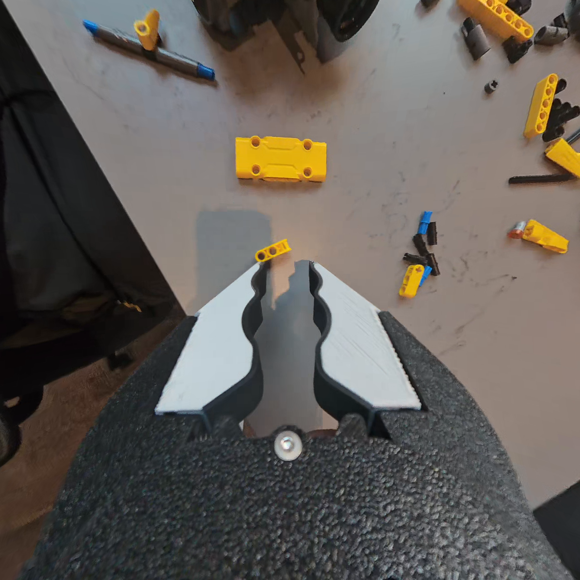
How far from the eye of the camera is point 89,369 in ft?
2.659

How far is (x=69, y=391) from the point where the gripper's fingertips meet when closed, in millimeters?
1040

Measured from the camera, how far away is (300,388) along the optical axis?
172 millimetres

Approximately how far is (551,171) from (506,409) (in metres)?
0.183

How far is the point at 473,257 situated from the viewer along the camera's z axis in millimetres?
179

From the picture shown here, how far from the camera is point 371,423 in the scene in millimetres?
64

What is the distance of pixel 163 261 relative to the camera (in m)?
0.156

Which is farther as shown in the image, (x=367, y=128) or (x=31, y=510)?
(x=31, y=510)

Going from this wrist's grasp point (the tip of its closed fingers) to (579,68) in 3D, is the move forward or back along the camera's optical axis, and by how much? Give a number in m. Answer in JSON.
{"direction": "forward", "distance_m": 0.023}

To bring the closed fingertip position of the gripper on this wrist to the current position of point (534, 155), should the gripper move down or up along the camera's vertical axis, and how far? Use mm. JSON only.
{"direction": "up", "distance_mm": 84}

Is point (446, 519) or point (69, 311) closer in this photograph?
point (446, 519)

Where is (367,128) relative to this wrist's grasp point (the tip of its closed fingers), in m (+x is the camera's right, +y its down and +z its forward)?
(0.053, -0.095, 0.011)

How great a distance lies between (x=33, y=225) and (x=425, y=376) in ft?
1.091

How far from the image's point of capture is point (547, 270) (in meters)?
0.185

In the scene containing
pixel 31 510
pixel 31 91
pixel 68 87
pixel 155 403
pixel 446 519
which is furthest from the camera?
pixel 31 510

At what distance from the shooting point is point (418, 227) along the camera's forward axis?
0.564 feet

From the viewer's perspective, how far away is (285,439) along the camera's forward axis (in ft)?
0.178

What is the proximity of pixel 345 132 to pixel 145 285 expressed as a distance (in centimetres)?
27.8

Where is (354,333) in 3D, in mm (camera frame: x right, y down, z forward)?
(23, 15, 86)

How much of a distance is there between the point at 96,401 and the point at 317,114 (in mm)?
1060

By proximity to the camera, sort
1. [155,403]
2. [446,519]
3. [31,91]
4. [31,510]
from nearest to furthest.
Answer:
[446,519] < [155,403] < [31,91] < [31,510]

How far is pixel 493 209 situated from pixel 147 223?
240 millimetres

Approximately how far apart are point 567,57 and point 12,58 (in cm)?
46.2

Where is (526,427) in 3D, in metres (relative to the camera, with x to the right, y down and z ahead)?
(0.187, 0.109, 0.193)

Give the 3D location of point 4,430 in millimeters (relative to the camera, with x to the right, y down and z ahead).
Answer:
(-233, 114, 198)

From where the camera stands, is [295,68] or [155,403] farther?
[295,68]

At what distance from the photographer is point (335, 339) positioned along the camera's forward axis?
0.084 metres
